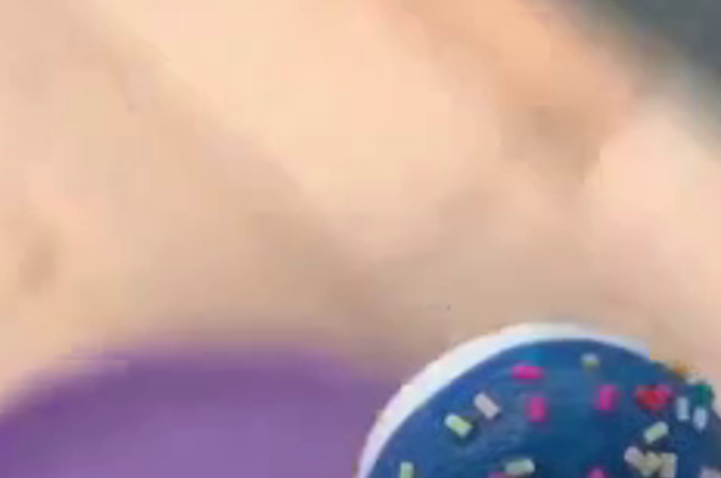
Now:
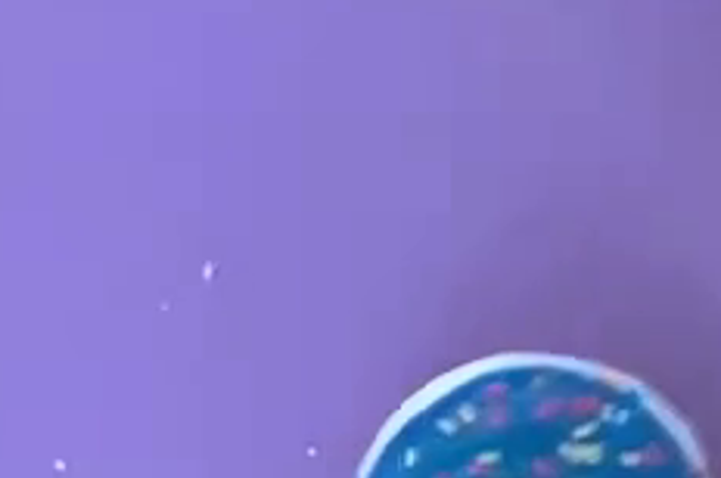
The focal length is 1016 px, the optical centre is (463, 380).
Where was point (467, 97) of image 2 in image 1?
out of view
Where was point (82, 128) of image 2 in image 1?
out of view
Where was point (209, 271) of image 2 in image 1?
out of view
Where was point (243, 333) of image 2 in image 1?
out of view
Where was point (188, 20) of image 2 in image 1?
out of view
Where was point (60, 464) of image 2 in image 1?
out of view
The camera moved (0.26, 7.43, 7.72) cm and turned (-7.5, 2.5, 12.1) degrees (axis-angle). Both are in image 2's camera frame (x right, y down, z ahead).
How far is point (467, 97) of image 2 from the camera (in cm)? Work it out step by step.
In image 1: out of view, so can't triangulate
Estimated depth ≈ 13.0 cm
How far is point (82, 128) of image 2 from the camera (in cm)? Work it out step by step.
In image 1: out of view, so can't triangulate
Estimated depth ≈ 14.0 cm
